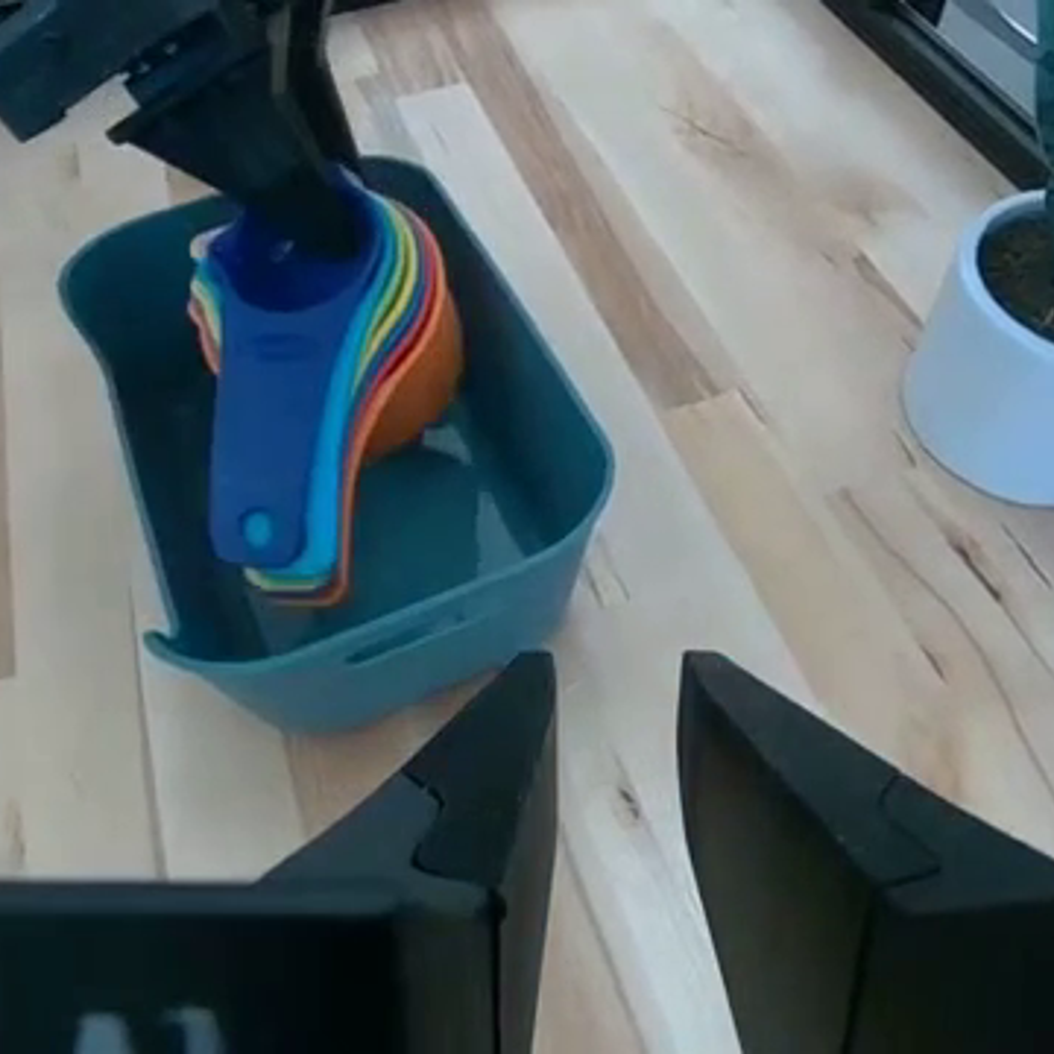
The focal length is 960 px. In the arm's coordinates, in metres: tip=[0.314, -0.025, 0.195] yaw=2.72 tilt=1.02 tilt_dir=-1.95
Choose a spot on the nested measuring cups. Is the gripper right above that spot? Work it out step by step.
Nested measuring cups: at (349, 332)
Going straight down, the gripper lands at: (616, 1040)
Error right in the image ≈ -0.076 m
Error up in the image ≈ 0.183 m
Image right, in the arm's axes = (cos(yaw), sin(yaw)) = (cos(2.72), sin(2.72)) = (-0.912, 0.409)
Image up, in the arm's axes = (-sin(yaw), cos(yaw)) = (-0.409, -0.912)
Move = error right × image right + error up × image up = -0.076 × (-0.912, 0.409) + 0.183 × (-0.409, -0.912) = (-0.006, -0.198) m
Target = tip + move = (0.314, -0.025) + (-0.006, -0.198) = (0.308, -0.223) m
Length of the move = √((-0.006)² + (-0.198)²) = 0.198 m
Lined up (within 0.02 m)? 0.198 ≥ 0.02, so no
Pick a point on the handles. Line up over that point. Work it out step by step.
Handles: at (264, 505)
Going straight down, the gripper lands at: (616, 1040)
Error right in the image ≈ -0.101 m
Error up in the image ≈ 0.132 m
Image right, in the arm's axes = (cos(yaw), sin(yaw)) = (cos(2.72), sin(2.72)) = (-0.912, 0.409)
Image up, in the arm's axes = (-sin(yaw), cos(yaw)) = (-0.409, -0.912)
Move = error right × image right + error up × image up = -0.101 × (-0.912, 0.409) + 0.132 × (-0.409, -0.912) = (0.038, -0.162) m
Target = tip + move = (0.314, -0.025) + (0.038, -0.162) = (0.352, -0.187) m
Length of the move = √(0.038² + (-0.162)²) = 0.166 m
Lined up already (within 0.02 m)? 0.166 ≥ 0.02, so no
